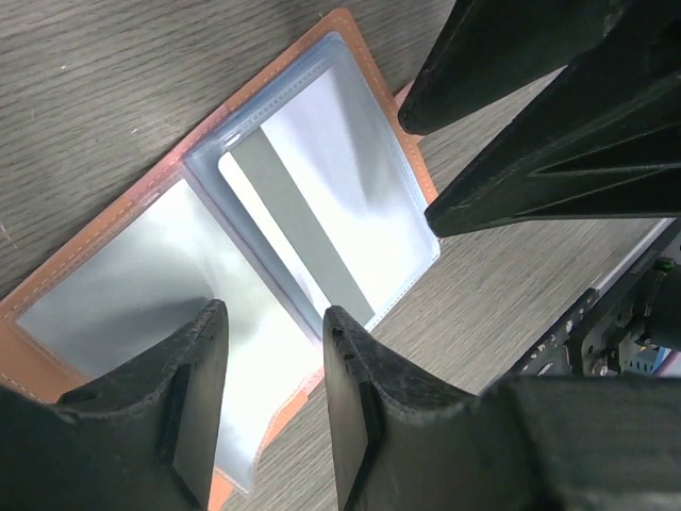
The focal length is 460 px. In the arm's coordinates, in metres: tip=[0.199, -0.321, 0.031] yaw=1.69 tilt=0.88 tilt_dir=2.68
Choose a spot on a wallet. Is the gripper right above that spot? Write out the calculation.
Wallet: at (269, 223)
Spot straight below the gripper: (265, 310)
Gap right in the image: about -0.001 m
Gap up in the image: about 0.029 m
Image right, in the arm's axes = (cos(yaw), sin(yaw)) = (cos(1.69), sin(1.69)) = (-0.119, 0.993)
Image up, in the arm's axes = (-sin(yaw), cos(yaw)) = (-0.993, -0.119)
Move = gap right * image right + gap up * image up = -0.001 * (-0.119, 0.993) + 0.029 * (-0.993, -0.119) = (-0.029, -0.004) m
Target = tip + move = (0.199, -0.321) + (-0.029, -0.004) = (0.170, -0.325) m
Length of the move = sqrt((-0.029)^2 + (-0.004)^2) = 0.029 m
Lined up (within 0.02 m)? 0.029 >= 0.02, so no
